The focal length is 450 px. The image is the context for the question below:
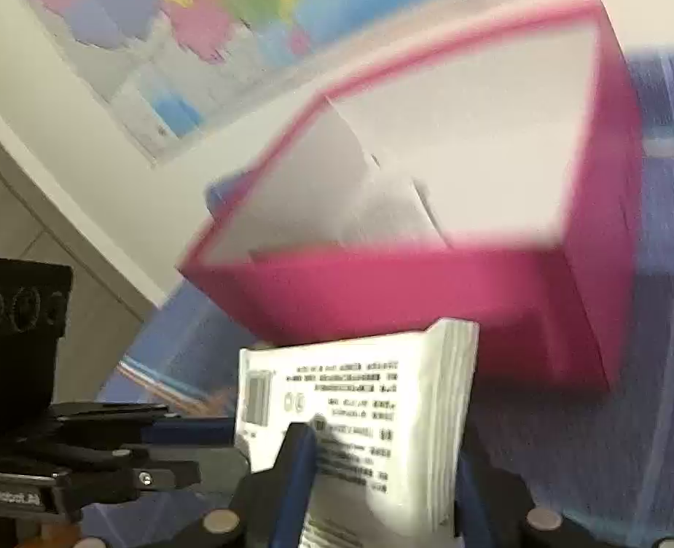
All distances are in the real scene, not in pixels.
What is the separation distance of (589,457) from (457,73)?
0.993 ft

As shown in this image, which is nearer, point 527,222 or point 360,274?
point 360,274

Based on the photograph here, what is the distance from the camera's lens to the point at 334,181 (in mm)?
440

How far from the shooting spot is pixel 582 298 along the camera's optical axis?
5.84 inches

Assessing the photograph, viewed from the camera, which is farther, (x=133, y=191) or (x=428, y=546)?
(x=133, y=191)

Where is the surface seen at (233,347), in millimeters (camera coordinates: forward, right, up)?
(452, -108, -74)

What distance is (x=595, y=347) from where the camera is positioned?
0.553 ft

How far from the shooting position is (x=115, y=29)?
49.4 centimetres

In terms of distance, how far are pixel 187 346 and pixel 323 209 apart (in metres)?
0.242

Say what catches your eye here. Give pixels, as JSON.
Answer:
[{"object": "pack", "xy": [369, 436]}]

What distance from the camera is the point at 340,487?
0.375 ft

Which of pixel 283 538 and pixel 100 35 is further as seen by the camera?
pixel 100 35

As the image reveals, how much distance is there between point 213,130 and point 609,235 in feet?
1.816

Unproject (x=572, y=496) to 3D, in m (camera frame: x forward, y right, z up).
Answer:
(0.179, 0.115, -0.108)

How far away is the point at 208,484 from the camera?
0.176m

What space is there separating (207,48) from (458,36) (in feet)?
0.999

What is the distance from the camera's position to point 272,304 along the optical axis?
288 millimetres

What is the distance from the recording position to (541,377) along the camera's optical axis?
21.6 centimetres
